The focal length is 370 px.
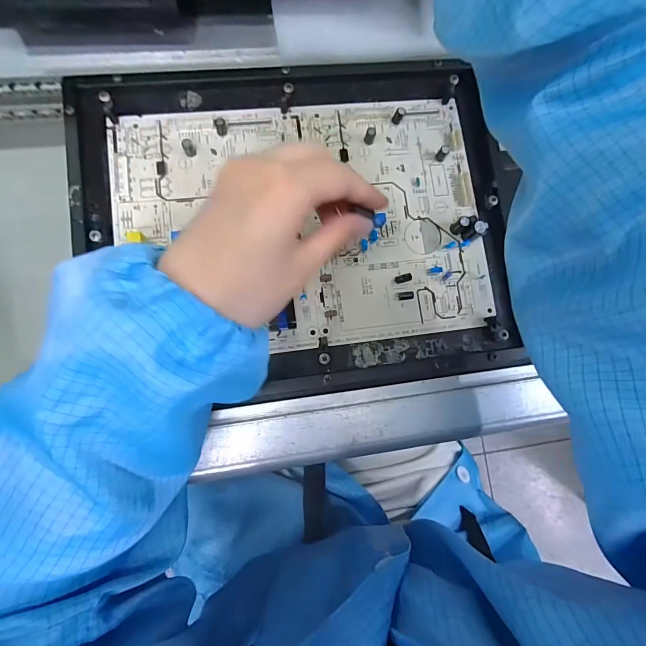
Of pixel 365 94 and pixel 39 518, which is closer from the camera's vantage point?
pixel 39 518

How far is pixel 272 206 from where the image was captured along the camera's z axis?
0.151m

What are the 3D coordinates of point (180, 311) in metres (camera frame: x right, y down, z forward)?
(-0.054, -0.004, 0.140)

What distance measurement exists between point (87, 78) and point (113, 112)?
1.36 inches

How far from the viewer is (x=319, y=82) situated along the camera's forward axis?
0.299 metres

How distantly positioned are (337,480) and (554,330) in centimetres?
30.0

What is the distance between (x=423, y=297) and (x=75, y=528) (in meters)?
0.257

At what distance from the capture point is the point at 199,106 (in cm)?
29.3

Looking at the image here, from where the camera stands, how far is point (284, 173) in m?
0.156

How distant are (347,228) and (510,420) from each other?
19.0cm

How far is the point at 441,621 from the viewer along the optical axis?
192 millimetres

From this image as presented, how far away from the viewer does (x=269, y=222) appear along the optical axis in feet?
0.501

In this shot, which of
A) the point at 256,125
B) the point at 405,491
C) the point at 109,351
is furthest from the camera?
the point at 405,491

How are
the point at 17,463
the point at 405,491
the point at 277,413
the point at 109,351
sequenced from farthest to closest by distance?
the point at 405,491
the point at 277,413
the point at 17,463
the point at 109,351

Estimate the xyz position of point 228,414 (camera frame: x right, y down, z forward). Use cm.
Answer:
(-6.7, 6.5, 26.2)

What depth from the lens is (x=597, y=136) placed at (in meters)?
0.144

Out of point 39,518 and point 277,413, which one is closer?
point 39,518

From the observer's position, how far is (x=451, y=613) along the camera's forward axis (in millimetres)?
196

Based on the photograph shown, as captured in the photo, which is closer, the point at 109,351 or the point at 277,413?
the point at 109,351

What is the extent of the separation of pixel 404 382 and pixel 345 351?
0.165 ft

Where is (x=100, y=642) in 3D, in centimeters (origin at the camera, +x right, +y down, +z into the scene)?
(-11.4, 16.3, 18.7)

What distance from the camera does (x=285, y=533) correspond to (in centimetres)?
38.3

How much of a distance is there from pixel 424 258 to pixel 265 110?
175mm
